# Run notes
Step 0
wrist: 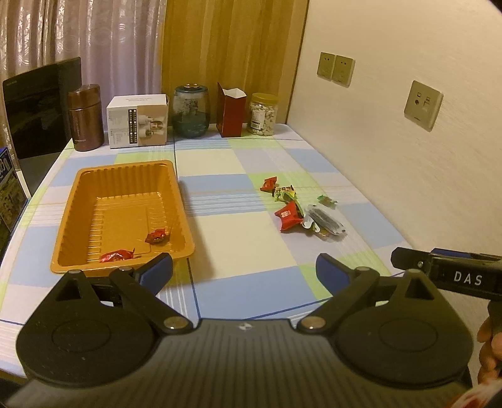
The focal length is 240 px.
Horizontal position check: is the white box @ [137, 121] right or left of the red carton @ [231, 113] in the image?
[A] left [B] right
A
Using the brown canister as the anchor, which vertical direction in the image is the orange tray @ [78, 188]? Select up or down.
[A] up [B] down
B
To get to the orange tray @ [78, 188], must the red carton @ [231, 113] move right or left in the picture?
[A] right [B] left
B
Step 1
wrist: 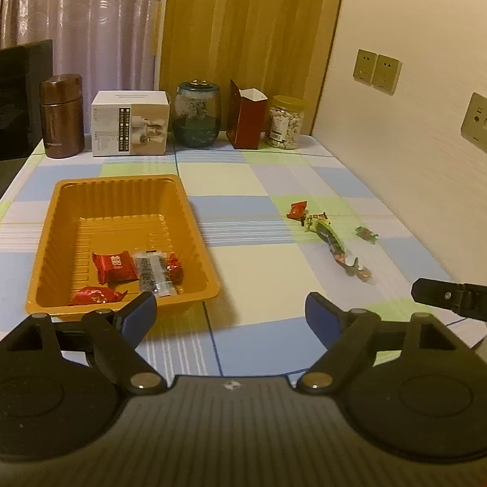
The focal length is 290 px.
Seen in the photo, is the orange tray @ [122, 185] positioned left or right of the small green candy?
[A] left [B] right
A
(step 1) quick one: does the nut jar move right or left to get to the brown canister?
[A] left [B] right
A
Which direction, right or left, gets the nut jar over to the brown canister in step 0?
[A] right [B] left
B
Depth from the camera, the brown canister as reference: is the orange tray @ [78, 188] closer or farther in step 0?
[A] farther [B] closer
B
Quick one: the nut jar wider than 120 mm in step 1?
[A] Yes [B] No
B
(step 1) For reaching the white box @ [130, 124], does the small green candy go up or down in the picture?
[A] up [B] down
A
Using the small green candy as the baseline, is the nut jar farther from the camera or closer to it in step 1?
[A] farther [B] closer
A
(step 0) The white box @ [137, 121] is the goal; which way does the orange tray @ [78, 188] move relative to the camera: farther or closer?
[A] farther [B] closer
A
